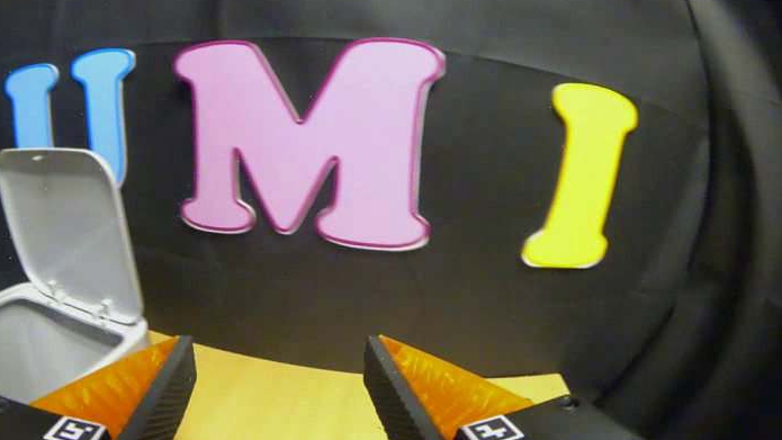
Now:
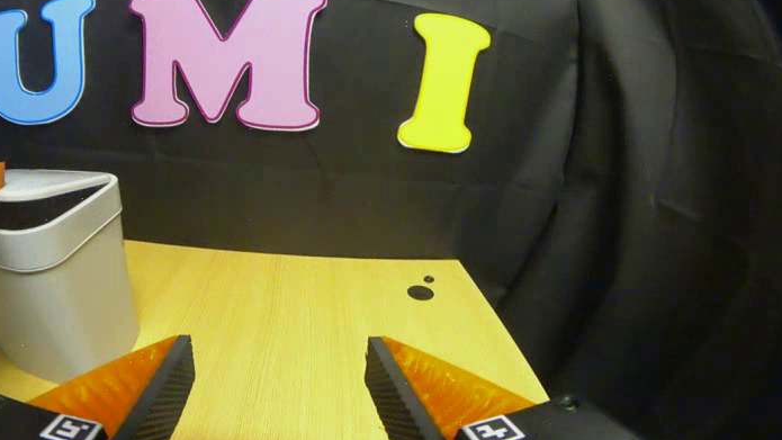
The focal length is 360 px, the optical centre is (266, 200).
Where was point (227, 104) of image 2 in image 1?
[306, 211]
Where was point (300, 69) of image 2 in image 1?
[407, 167]
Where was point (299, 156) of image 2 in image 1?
[396, 280]
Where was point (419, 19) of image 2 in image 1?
[558, 92]
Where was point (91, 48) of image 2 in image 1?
[131, 122]
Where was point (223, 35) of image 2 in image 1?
[300, 114]
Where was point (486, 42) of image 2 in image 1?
[633, 119]
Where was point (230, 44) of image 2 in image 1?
[309, 128]
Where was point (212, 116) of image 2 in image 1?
[284, 226]
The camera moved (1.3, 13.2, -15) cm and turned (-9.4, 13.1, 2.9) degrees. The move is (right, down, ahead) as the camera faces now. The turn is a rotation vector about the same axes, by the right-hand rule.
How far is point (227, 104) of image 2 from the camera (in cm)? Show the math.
In image 1: (306, 211)
Lens distortion: too large to triangulate
Depth ≈ 61.3 cm
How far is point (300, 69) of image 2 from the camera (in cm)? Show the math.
In image 1: (407, 167)
Lens distortion: too large to triangulate
Depth ≈ 57.7 cm
